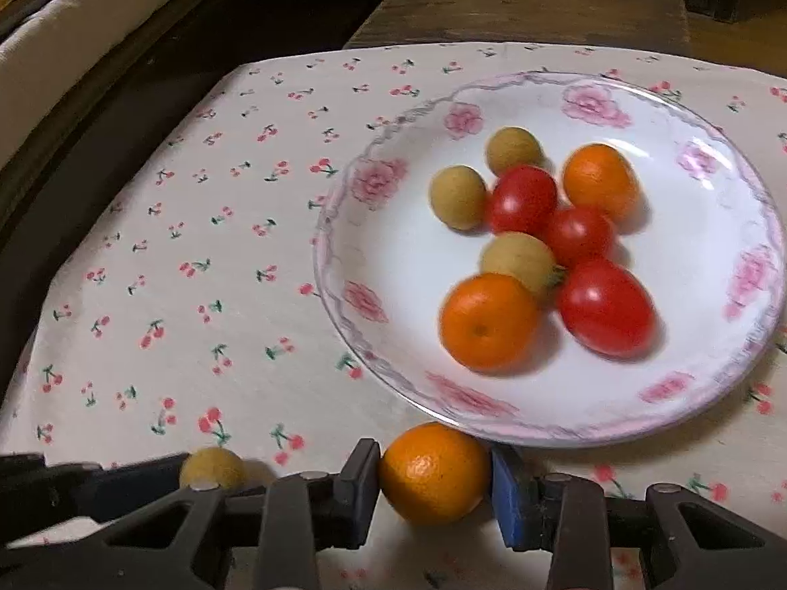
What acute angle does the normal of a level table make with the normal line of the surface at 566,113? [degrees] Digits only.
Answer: 44
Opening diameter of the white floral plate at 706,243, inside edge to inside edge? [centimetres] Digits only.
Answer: 18.2
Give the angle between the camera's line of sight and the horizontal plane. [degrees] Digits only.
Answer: 53
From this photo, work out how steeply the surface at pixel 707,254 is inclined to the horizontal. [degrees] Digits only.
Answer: 26
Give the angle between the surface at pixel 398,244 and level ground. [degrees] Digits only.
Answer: 23
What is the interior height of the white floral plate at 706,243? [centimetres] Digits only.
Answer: 3.2
